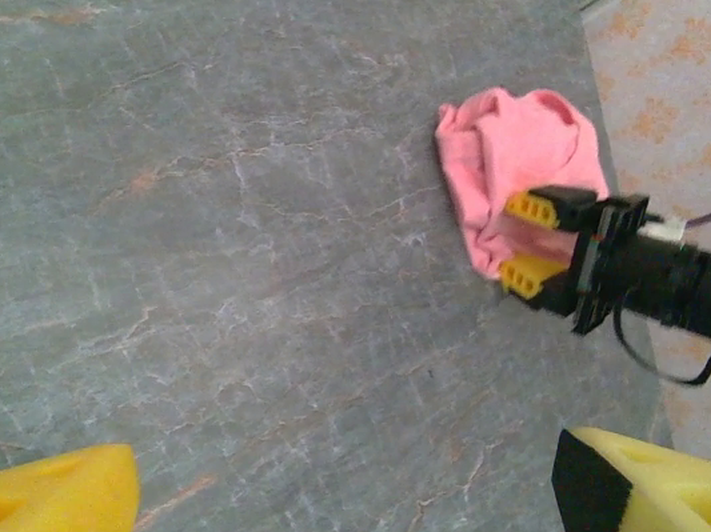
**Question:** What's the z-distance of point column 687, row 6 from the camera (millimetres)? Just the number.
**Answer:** 635

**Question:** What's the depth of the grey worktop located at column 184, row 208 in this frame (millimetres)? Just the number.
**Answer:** 303

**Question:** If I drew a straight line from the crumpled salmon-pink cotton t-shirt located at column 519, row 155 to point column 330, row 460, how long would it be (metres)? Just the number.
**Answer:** 0.282

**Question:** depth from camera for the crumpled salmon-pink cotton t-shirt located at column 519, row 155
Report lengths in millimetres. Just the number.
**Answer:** 435

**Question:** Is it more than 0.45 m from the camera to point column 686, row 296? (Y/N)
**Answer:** N.

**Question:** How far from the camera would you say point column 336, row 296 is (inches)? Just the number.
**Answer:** 14.0

